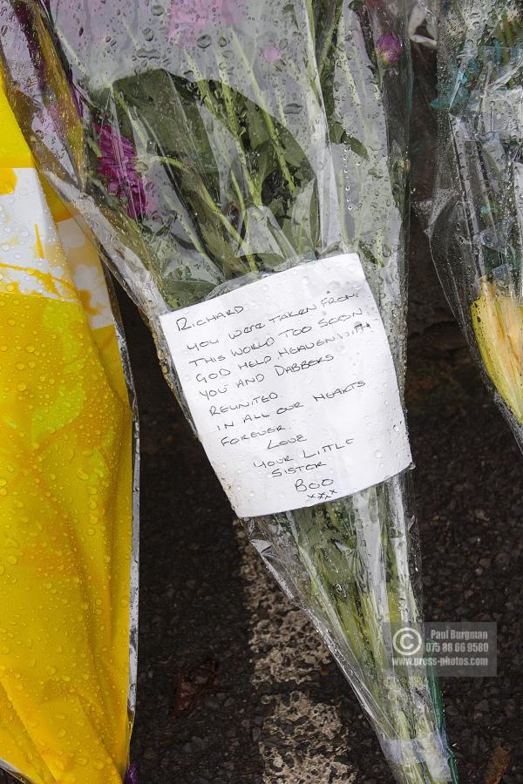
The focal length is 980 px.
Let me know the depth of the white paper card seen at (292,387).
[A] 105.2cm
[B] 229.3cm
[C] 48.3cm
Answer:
C
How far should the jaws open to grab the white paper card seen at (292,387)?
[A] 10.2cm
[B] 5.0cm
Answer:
A
